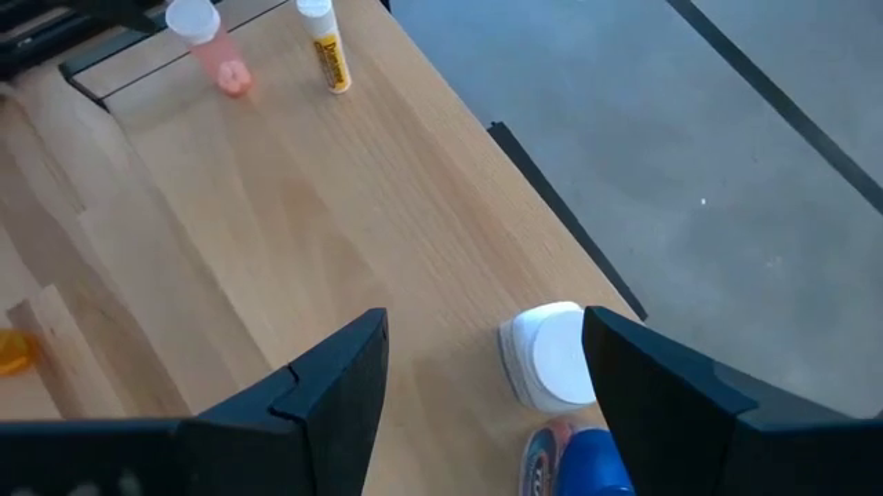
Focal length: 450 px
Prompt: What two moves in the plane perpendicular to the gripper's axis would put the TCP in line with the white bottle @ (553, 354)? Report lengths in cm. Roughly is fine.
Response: Move 3 cm to the right and 5 cm down.

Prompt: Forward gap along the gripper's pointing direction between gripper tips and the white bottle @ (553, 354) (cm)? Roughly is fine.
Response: About 6 cm along the axis.

